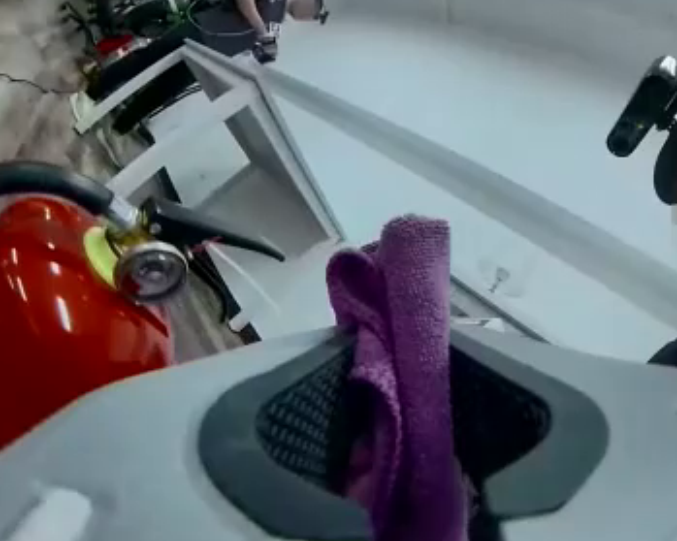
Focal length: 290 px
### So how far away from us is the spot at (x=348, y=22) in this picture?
Depth: 2533mm.

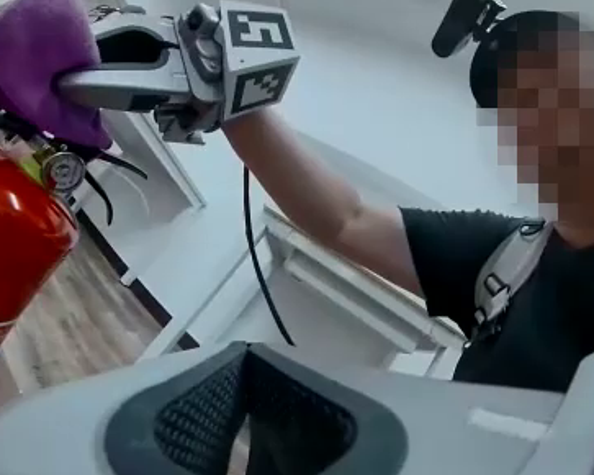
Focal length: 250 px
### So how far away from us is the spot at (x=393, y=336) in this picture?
Depth: 810mm.

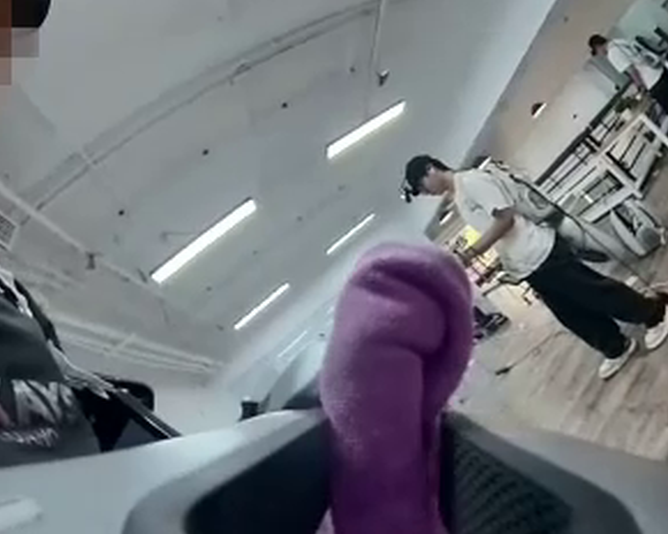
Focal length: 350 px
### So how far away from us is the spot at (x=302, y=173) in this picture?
Depth: 5059mm.

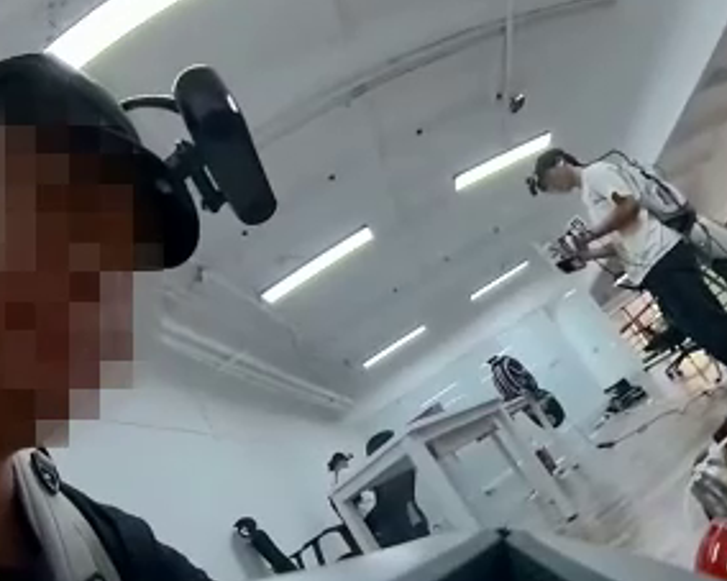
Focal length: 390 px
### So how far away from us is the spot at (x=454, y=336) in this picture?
Depth: 6183mm.

